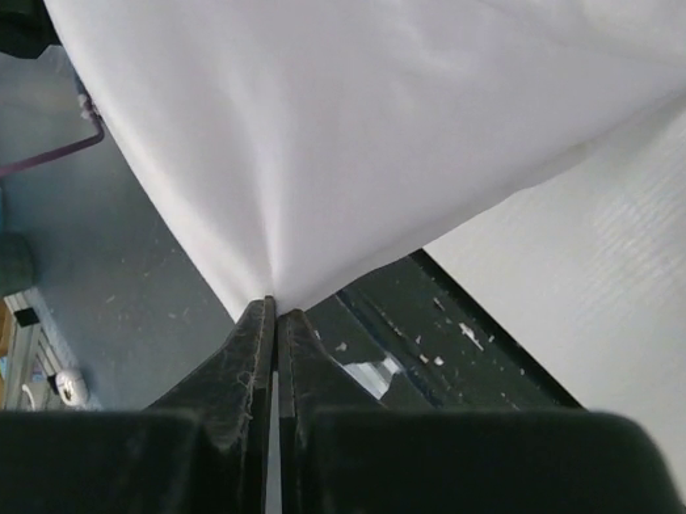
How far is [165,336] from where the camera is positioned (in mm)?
540

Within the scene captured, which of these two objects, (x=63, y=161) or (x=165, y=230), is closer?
(x=165, y=230)

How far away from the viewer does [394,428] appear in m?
0.03

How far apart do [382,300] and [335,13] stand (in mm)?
203

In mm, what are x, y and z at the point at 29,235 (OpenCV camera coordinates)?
(-425, -29, 729)

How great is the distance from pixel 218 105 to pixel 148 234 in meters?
0.38

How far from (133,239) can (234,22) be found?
40.4 cm

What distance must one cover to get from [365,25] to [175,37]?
0.210 feet

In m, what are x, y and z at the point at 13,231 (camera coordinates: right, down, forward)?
(-0.470, -0.036, 0.766)

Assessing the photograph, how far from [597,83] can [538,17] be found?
0.114ft

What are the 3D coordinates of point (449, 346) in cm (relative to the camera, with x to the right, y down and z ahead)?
(6.1, 5.2, 33.6)

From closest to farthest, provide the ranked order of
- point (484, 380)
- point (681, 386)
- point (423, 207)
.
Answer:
point (423, 207) → point (681, 386) → point (484, 380)

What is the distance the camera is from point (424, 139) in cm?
17.2

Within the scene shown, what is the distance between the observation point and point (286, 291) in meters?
0.14

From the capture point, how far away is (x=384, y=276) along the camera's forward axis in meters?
0.36

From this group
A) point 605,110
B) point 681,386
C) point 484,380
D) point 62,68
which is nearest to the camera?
point 605,110

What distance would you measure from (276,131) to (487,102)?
2.72 inches

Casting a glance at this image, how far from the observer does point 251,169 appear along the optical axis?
0.16 m

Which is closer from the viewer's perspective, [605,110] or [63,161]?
[605,110]

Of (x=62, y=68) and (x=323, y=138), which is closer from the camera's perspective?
(x=323, y=138)

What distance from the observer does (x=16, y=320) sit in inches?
29.52

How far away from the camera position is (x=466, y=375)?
1.093 feet

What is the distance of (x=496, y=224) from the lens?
0.30 meters
